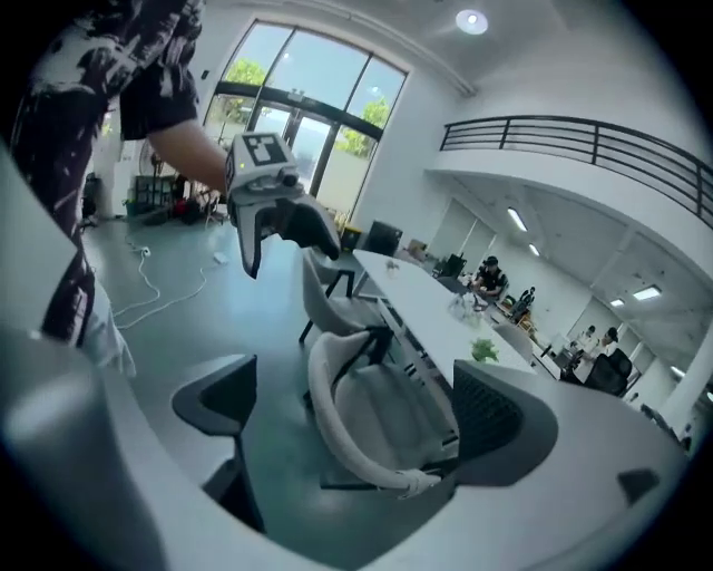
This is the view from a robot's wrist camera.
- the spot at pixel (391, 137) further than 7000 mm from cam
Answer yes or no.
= No
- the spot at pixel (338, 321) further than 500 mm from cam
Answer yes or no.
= Yes
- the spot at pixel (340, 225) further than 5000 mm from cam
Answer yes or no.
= No
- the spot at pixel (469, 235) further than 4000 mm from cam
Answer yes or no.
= Yes
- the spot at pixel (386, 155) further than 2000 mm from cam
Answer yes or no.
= Yes
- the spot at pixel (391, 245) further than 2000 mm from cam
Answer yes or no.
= Yes
